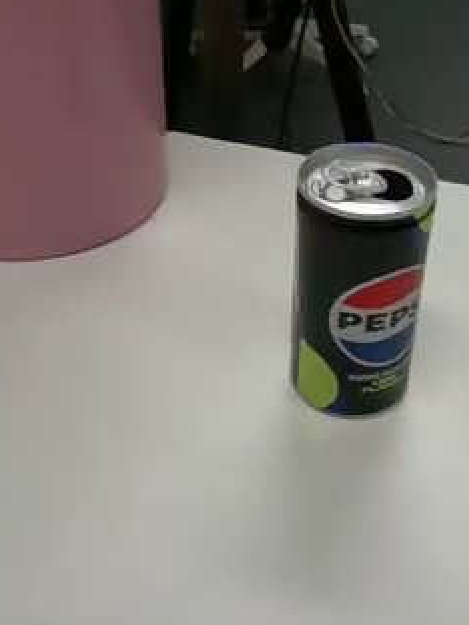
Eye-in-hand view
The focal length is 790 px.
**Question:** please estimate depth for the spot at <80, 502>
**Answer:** 30.4 cm

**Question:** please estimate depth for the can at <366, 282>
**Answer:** 28.6 cm

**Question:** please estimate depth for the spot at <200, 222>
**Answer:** 44.7 cm

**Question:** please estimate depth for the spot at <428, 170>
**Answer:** 29.2 cm

